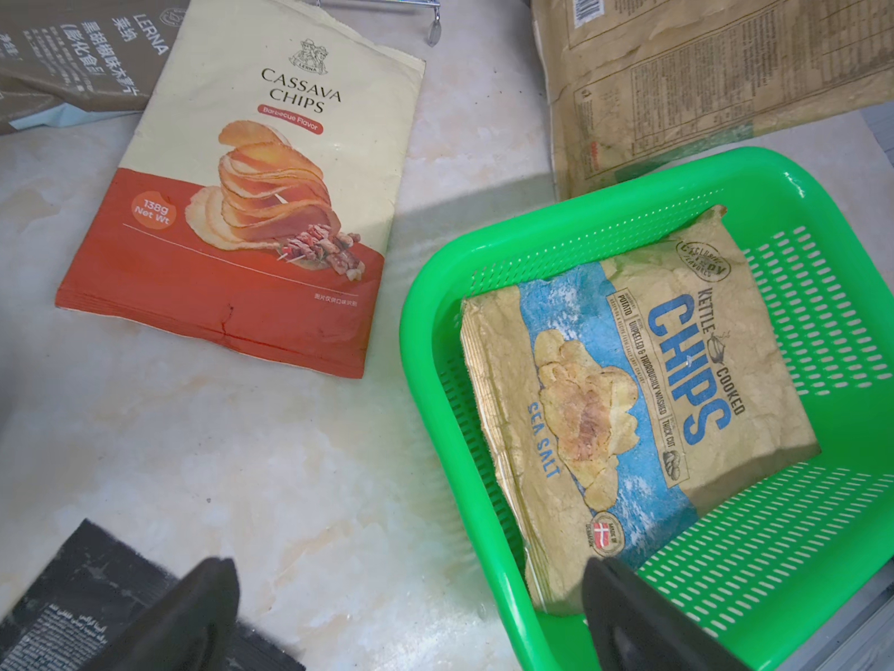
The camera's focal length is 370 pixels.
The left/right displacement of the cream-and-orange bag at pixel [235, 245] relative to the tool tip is 113 mm left.
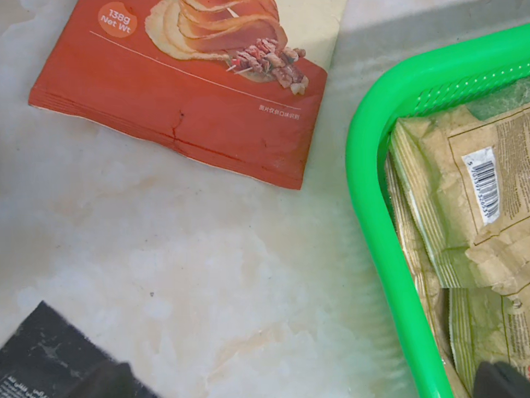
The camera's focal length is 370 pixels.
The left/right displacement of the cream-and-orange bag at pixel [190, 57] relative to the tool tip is 75 mm left.
